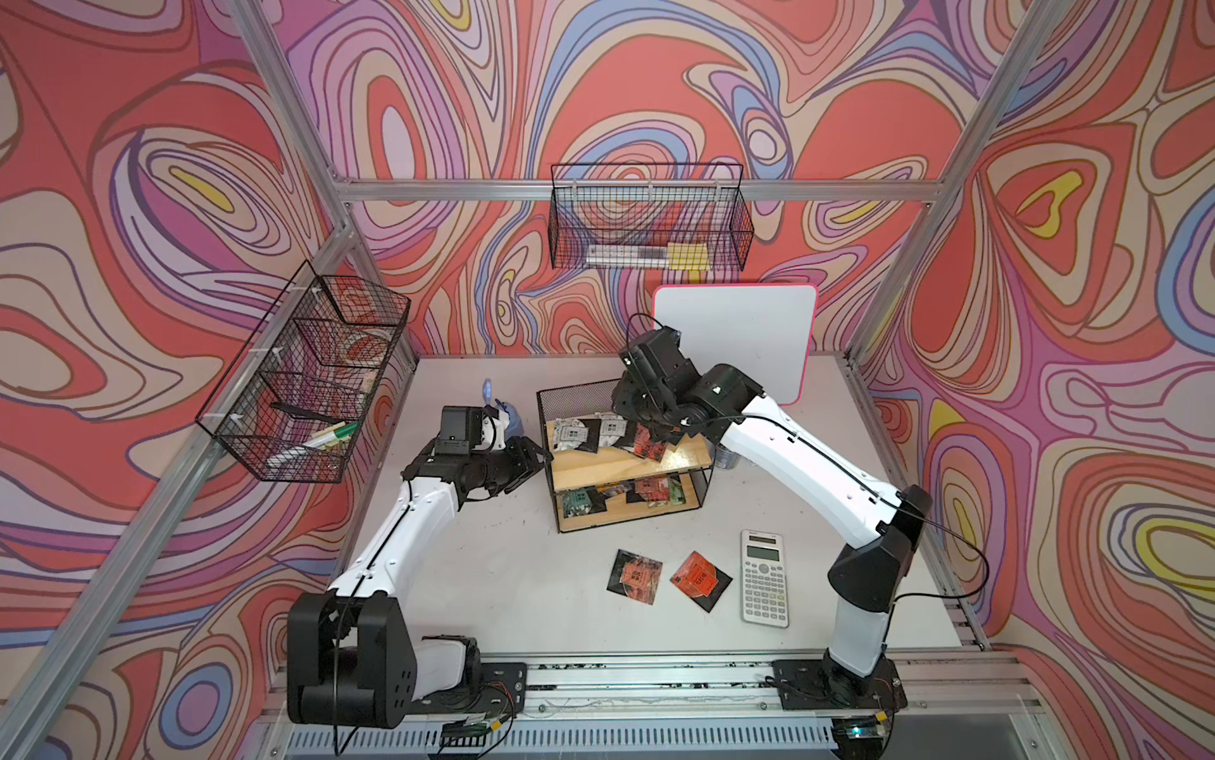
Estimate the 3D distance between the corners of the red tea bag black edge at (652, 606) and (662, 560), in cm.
8.3
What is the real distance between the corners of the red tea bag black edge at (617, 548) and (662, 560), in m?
0.087
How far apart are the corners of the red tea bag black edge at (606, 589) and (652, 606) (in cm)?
8.7
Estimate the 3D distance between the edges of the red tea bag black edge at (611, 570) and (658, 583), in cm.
8.8
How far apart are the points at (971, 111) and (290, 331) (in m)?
1.221
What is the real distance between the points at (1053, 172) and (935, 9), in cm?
31.1
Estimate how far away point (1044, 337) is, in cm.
71.1
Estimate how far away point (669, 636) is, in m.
0.810
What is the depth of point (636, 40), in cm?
75.6
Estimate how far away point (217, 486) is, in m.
0.666
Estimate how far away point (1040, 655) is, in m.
0.731
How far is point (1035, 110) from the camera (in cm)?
73.5
